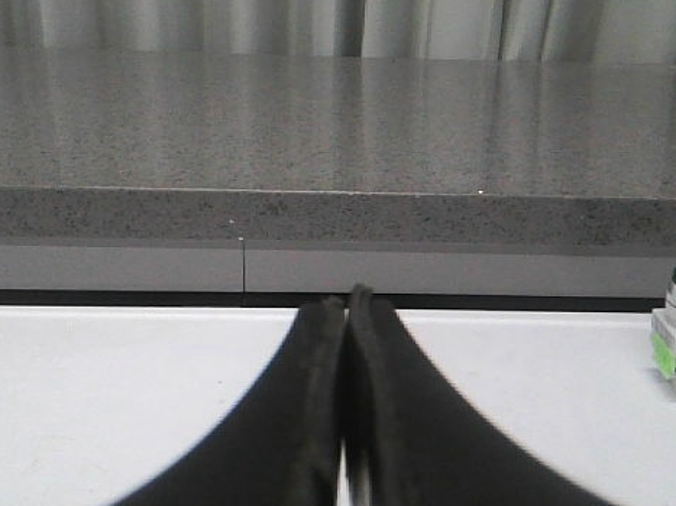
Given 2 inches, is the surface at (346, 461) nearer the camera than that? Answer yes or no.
no

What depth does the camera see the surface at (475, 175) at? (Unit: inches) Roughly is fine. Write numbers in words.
twenty-two inches

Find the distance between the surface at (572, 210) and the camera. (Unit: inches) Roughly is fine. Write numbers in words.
twenty inches

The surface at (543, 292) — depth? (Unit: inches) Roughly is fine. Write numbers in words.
twenty-two inches

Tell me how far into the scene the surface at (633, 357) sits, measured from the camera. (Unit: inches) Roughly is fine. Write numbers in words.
twenty inches

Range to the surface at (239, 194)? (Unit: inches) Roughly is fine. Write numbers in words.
twenty inches

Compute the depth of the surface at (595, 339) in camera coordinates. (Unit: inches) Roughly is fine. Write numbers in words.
twenty-one inches

